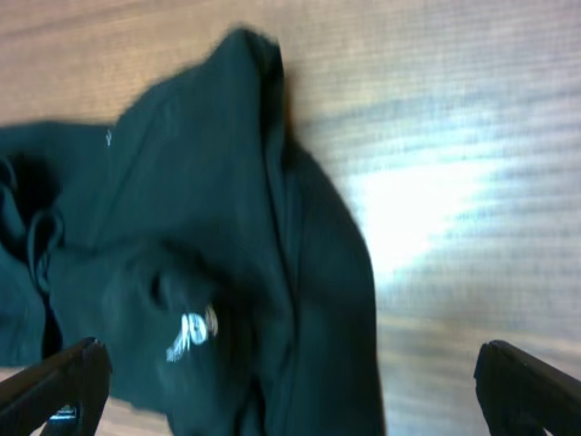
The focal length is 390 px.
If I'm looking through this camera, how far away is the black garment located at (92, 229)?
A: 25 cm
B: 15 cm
A

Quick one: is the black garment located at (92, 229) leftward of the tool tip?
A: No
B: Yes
B

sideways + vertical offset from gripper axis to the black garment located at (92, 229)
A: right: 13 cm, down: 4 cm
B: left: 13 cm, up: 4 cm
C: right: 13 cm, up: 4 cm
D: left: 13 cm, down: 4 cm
D

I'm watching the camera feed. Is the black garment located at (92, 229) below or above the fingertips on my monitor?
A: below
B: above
B

